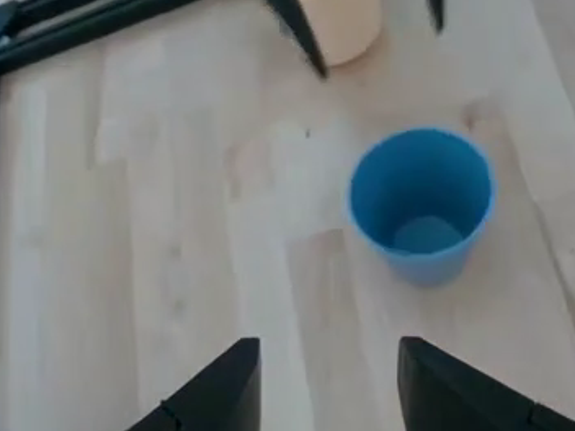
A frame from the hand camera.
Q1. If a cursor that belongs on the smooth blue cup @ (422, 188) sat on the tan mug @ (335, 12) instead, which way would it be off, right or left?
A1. Left.

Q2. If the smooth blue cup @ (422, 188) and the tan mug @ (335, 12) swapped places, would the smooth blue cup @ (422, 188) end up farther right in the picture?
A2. No.

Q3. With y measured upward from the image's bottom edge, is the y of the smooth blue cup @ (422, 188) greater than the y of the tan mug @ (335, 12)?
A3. No.

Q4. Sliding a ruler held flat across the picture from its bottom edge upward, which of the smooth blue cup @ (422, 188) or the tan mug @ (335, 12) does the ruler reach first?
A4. The smooth blue cup.

